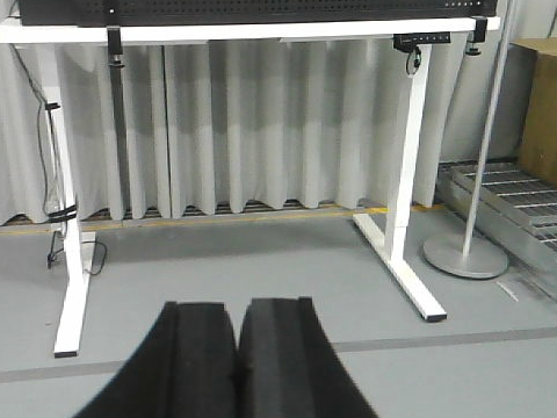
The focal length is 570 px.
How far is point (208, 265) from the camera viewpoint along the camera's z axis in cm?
192.6

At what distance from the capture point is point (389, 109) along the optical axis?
219.4 cm

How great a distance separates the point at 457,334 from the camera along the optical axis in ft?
5.400

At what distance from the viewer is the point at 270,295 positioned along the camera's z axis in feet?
5.848

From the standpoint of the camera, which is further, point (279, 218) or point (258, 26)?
point (279, 218)

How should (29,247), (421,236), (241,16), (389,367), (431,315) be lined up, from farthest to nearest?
1. (421,236)
2. (29,247)
3. (431,315)
4. (389,367)
5. (241,16)

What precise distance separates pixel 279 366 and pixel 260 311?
0.053 feet

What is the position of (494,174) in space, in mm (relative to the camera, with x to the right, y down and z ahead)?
(808, -130, 2226)

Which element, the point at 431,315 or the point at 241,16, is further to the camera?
the point at 431,315

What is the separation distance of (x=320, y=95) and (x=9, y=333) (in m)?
1.306

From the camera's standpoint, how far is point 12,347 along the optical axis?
1497 mm

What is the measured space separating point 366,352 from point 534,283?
675 millimetres

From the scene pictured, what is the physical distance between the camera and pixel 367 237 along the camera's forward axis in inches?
83.77

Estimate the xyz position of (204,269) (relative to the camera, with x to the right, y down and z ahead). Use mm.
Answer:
(-247, 204, 1902)

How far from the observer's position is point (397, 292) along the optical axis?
1836mm

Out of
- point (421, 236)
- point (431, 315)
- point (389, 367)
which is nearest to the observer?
point (389, 367)

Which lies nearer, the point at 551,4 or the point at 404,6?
the point at 404,6

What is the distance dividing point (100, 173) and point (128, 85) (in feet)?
1.206

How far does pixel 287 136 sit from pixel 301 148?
0.075 meters

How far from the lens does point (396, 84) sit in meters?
2.144

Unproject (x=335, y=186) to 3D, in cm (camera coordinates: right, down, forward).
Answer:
(22.8, -9.1, 231.3)

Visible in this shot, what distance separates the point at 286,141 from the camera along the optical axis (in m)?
2.186

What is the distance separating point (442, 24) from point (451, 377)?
2.835ft
